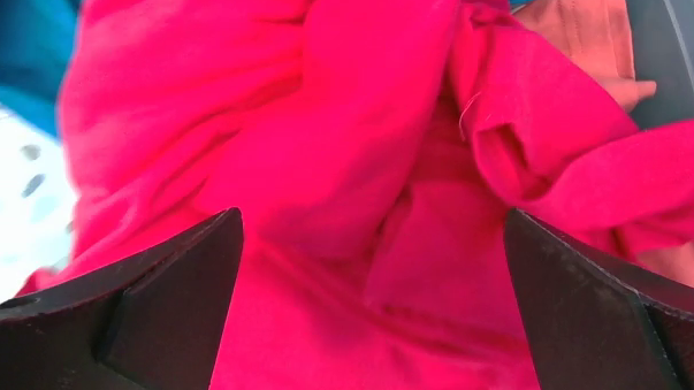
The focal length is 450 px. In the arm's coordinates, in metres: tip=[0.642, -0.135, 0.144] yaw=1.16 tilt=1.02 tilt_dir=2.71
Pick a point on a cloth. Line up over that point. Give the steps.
Cloth: pixel (199, 79)
Spot straight below the gripper: (369, 224)
Offset right in the picture ≈ -0.065 m
Offset up in the picture ≈ 0.054 m
Picture right, in the arm's axes = (cos(yaw), sin(yaw)) = (cos(1.16), sin(1.16)) = (0.399, 0.917)
Picture up, in the arm's axes = (-sin(yaw), cos(yaw)) = (-0.917, 0.399)
Move = offset right · picture right + offset up · picture up = -0.065 · (0.399, 0.917) + 0.054 · (-0.917, 0.399) = (-0.075, -0.038) m
Target = tip + move = (0.642, -0.135) + (-0.075, -0.038) = (0.567, -0.173) m
Length of the move = √((-0.075)² + (-0.038)²) = 0.084 m
Lined up before moving (within 0.02 m)? 0.084 ≥ 0.02, so no
